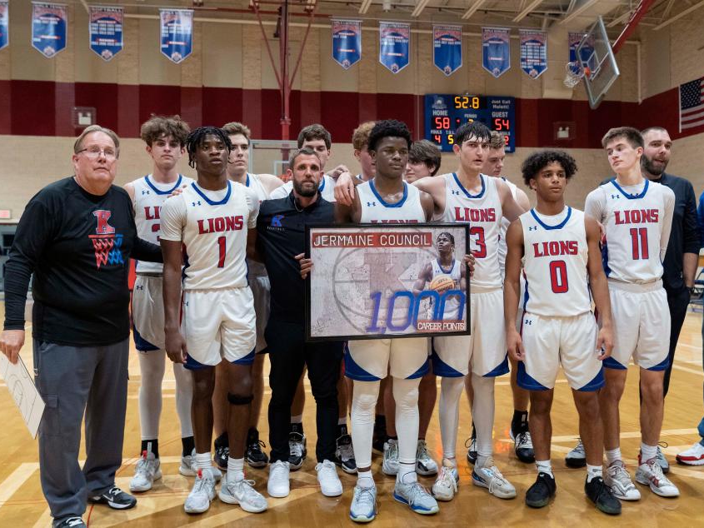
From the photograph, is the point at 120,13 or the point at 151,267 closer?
the point at 151,267

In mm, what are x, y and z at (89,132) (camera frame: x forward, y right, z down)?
(3242, -1440, -726)

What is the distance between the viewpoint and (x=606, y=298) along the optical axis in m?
3.44

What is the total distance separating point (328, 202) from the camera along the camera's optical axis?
3716 millimetres

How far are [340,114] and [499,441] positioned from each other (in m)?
12.6

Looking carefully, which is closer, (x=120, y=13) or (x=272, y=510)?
(x=272, y=510)

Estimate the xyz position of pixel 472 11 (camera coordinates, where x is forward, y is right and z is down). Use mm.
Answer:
(15122, 3155, -6598)

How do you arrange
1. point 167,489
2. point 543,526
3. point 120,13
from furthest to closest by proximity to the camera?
1. point 120,13
2. point 167,489
3. point 543,526

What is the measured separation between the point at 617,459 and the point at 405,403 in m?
1.37

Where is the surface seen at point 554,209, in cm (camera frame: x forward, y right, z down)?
(349, 122, -33)

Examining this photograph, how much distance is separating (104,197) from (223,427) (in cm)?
183

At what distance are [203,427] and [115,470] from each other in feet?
1.94

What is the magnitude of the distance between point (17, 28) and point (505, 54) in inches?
476

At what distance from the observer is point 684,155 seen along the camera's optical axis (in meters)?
15.4

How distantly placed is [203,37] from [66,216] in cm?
1377

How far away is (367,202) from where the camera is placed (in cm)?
345

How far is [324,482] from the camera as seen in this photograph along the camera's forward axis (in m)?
3.62

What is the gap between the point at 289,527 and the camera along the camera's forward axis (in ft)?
10.4

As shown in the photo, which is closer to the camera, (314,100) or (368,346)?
(368,346)

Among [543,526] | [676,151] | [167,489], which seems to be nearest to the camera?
[543,526]

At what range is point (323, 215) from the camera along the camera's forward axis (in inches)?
144

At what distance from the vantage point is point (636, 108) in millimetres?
17026

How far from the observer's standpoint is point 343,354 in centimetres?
375
